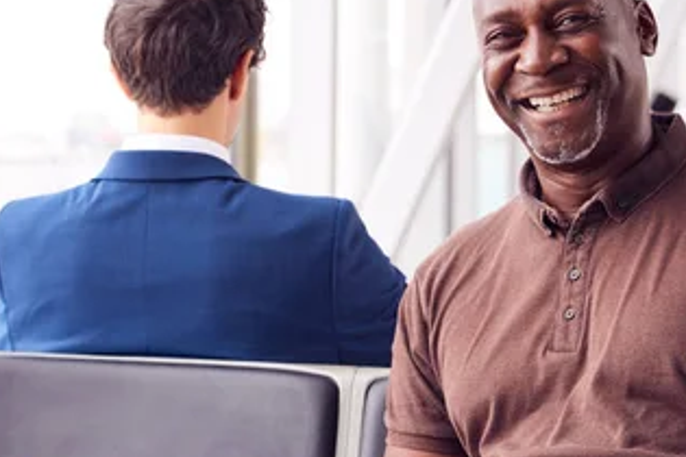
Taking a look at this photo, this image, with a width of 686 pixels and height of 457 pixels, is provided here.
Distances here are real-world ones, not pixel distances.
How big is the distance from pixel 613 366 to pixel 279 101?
4.21 m

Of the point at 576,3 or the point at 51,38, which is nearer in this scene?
the point at 576,3

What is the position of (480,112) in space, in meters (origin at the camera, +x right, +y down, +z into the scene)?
(0.87, -0.74, 10.09)

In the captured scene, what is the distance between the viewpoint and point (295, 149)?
5998 mm

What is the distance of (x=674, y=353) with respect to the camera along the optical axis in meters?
1.83

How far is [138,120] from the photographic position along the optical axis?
269cm

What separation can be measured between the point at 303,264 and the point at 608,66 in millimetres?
648

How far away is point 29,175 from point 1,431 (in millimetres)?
2087

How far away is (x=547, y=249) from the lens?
6.62 ft

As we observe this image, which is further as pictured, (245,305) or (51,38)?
(51,38)

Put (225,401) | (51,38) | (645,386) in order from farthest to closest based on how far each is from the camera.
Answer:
(51,38) → (225,401) → (645,386)

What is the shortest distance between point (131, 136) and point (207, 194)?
21 cm

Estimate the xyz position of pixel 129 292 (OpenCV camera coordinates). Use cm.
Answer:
(-34, 10, 255)

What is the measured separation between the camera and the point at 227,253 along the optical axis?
2475 millimetres

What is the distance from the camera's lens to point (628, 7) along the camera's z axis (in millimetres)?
2117

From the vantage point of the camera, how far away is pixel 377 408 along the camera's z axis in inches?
93.5

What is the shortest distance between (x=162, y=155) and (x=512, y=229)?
706mm

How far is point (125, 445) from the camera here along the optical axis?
246 cm

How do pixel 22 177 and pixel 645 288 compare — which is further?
pixel 22 177

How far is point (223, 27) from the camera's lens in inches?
107

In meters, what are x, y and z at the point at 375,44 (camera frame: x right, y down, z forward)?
(0.17, -0.95, 8.25)

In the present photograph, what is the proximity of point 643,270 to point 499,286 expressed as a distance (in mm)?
217

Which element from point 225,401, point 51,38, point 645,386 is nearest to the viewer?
point 645,386
